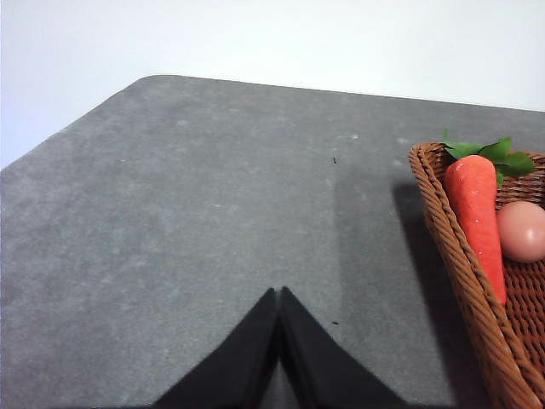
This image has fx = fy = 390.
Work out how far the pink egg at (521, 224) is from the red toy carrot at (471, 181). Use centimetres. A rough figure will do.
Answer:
It's about 5 centimetres.
